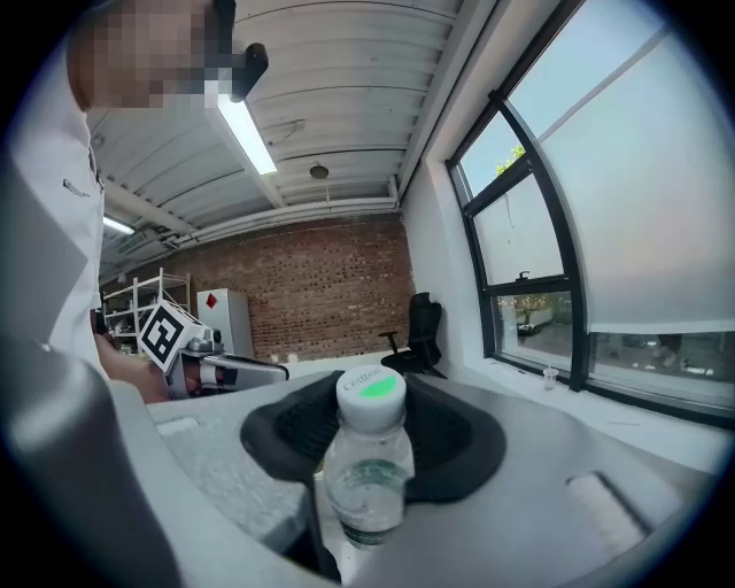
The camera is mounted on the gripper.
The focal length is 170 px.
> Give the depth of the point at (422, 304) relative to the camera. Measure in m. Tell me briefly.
It's about 1.94 meters away.
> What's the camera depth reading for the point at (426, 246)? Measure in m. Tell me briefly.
Depth: 2.02 meters.
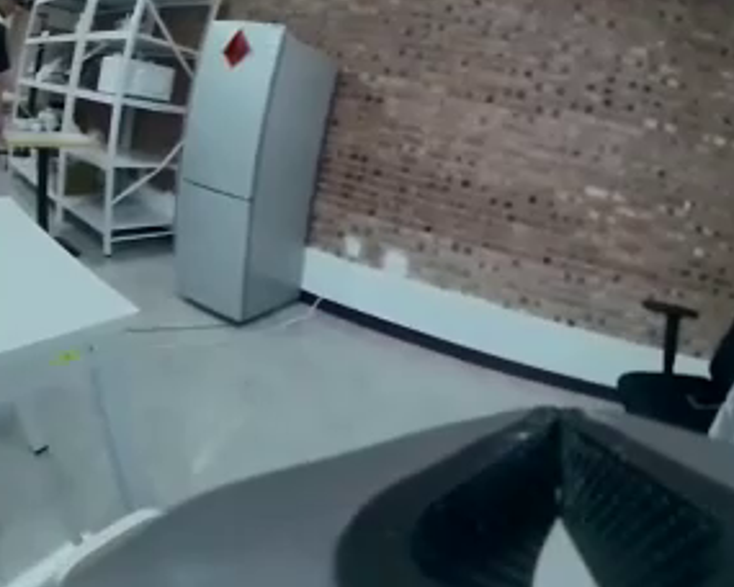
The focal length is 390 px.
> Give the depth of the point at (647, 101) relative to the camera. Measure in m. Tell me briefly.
It's about 1.31 meters away.
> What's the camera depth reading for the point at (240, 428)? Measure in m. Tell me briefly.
Depth: 1.48 meters.
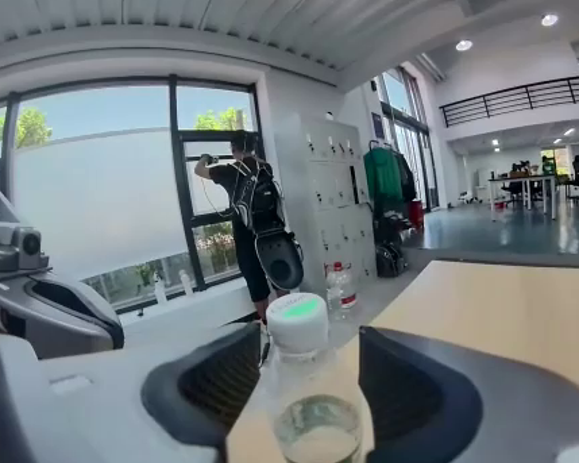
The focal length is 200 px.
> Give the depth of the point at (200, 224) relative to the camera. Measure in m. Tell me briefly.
It's about 1.84 meters away.
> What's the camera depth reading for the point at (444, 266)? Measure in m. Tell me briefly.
Depth: 0.59 meters.
